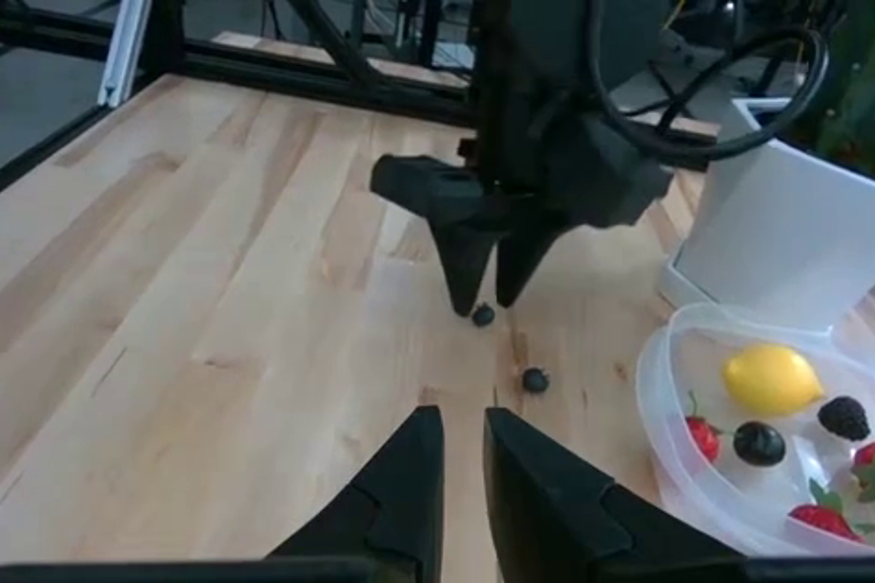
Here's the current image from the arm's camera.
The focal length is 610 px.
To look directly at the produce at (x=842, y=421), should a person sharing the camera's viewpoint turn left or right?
Right.
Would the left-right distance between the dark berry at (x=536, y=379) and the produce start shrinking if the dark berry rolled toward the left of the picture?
No.
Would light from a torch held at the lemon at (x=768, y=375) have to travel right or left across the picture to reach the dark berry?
Left.
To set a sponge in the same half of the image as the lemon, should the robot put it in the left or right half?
Right.
